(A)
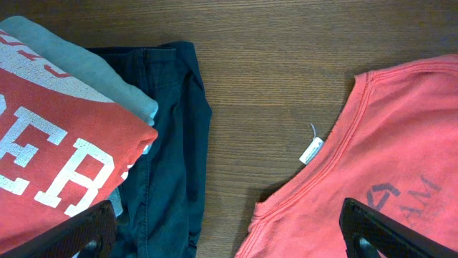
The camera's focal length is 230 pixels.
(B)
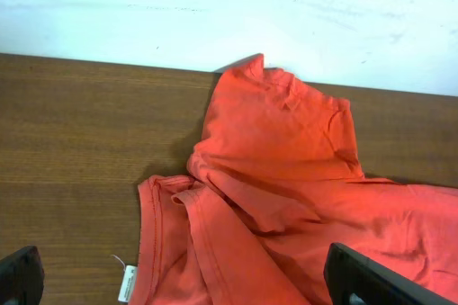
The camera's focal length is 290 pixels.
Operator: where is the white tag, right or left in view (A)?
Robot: Right.
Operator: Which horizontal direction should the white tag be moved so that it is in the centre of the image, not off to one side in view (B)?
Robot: Right.
